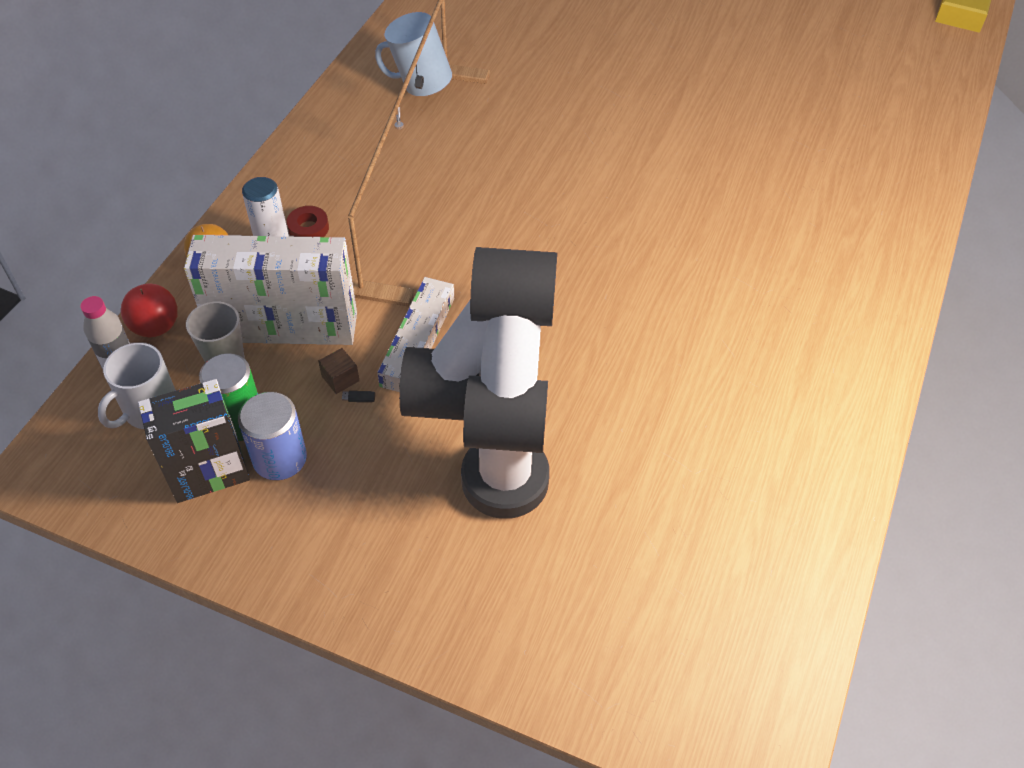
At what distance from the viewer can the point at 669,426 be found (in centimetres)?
150.4

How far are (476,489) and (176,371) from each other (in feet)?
1.618

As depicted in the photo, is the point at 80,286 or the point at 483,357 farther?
the point at 80,286

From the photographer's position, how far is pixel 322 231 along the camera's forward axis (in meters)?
1.702

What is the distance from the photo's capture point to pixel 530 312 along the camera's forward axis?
4.099 feet

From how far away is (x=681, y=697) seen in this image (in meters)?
1.273

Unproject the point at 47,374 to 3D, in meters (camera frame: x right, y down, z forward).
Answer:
(-1.170, -0.024, 2.677)

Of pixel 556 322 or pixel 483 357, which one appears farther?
pixel 556 322

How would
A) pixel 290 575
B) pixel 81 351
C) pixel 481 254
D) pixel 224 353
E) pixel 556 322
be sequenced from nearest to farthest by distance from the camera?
pixel 481 254 < pixel 290 575 < pixel 224 353 < pixel 556 322 < pixel 81 351

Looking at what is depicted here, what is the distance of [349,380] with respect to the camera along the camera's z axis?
1.526 meters

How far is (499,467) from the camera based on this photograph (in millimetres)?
1354

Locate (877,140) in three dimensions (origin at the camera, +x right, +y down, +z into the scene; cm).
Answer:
(64.3, -42.8, 187.0)

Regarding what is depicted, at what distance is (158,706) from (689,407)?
52.62 inches

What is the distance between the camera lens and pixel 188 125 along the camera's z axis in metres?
3.241

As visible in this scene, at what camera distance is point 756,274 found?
167.8 centimetres

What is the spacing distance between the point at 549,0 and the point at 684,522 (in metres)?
1.178

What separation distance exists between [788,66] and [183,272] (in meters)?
1.160

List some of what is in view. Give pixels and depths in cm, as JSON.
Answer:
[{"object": "mug", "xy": [133, 372], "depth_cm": 149.6}]
